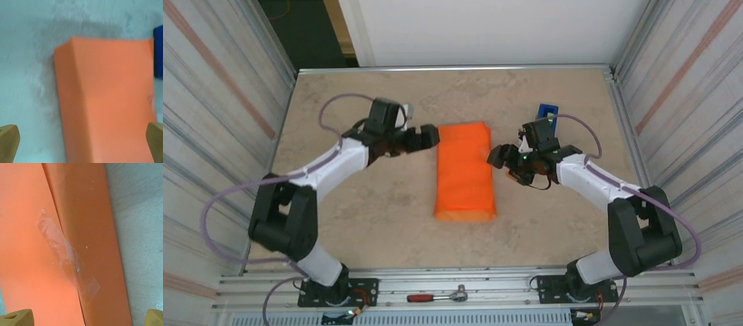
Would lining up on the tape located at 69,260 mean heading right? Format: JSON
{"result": false}

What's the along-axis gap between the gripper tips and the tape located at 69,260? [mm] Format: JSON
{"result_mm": 33}

